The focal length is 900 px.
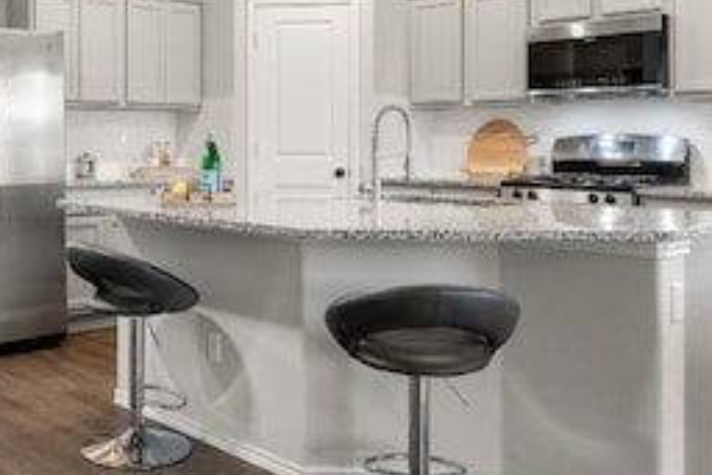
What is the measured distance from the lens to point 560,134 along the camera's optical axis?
19.8 feet

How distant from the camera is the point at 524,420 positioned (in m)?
3.21

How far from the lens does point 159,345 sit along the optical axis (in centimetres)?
375

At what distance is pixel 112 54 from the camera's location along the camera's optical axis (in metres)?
5.72

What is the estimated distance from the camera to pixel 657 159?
5.56 meters

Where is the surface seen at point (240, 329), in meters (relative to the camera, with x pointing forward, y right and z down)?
(3.39, -0.44, 0.34)

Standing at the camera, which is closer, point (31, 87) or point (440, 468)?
point (440, 468)

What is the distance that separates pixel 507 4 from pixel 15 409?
3.86 metres

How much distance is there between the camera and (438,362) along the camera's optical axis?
2582 millimetres

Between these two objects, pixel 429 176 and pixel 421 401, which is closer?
pixel 421 401

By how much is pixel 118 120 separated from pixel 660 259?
4182mm

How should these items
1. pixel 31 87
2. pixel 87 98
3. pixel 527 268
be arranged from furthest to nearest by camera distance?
pixel 87 98
pixel 31 87
pixel 527 268

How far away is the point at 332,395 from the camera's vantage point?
3.23m

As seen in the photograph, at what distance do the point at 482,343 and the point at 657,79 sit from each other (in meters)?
3.10

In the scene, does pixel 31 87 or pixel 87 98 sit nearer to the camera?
pixel 31 87

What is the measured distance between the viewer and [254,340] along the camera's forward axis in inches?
132

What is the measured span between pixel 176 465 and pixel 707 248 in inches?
75.3

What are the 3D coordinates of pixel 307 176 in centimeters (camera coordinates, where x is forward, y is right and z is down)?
(616, -35, -42)

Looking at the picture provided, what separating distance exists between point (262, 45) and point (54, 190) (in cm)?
187

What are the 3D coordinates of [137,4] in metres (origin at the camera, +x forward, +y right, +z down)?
(5.84, -1.46, -1.57)

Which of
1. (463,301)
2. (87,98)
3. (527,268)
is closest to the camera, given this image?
(463,301)

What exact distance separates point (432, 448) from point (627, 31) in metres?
2.98

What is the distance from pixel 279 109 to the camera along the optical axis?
6.13 metres
